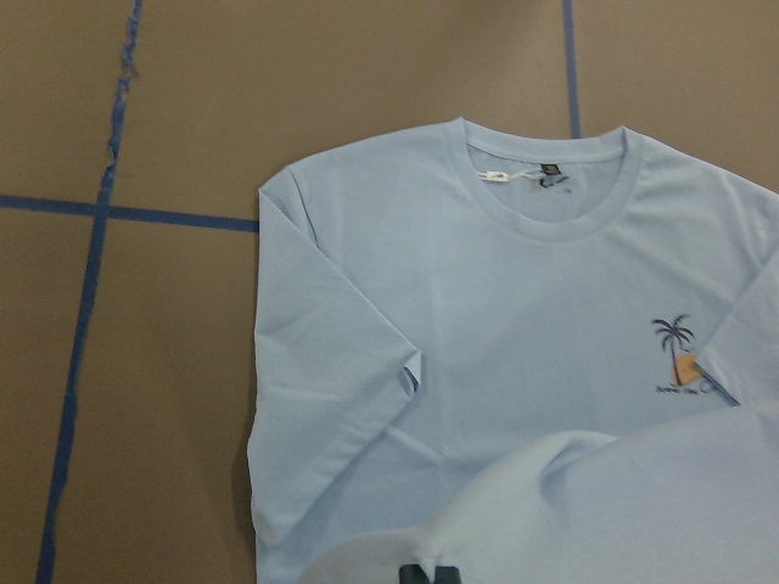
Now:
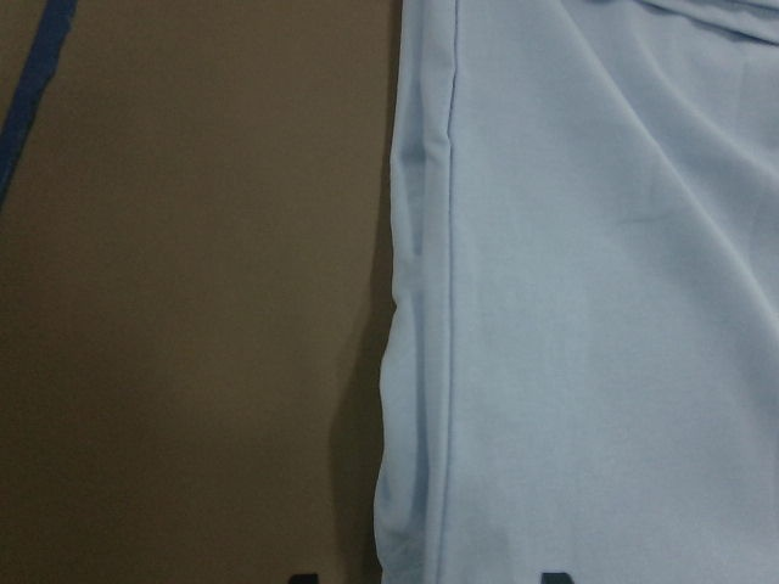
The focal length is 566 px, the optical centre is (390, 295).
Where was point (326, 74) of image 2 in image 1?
[222, 293]
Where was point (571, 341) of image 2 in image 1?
[344, 413]
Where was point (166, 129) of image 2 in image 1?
[147, 332]
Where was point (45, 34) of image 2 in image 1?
[87, 292]
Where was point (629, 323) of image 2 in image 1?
[374, 401]
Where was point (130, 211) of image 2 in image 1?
[134, 373]
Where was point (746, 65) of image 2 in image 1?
[450, 252]
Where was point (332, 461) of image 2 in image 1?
[230, 478]
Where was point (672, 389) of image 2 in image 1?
[395, 432]
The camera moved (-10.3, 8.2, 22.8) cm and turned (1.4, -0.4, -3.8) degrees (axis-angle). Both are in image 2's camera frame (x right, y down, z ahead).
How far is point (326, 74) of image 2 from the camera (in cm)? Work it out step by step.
In image 1: (222, 293)
Lens distortion: small
Without the rotation = (222, 293) rotated by (-1.4, 0.4, 3.8) degrees = (226, 296)
Disparity in y = 296 - 74 = 222 px
Pixels from centre = 296 - 295 = 1 px
Depth = (focal length × move down - pixels from centre × move ahead) / disparity = (566 × 8.2 - 1 × 22.8) / 222 = (4641.2 - 22.8) / 222 = 4618.4 / 222 = 20.8 cm
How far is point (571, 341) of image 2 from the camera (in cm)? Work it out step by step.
In image 1: (344, 413)
Lens distortion: small
Without the rotation = (344, 413) rotated by (-1.4, 0.4, 3.8) degrees = (340, 424)
Disparity in x = 340 - 571 = -231 px
Pixels from centre = 340 - 390 = -50 px
Depth = (focal length × move right - pixels from centre × move ahead) / disparity = (566 × (-10.3) - (-50) × 22.8) / (-231) = (-5829.8 - (-1140)) / (-231) = -4689.8 / (-231) = 20.3 cm
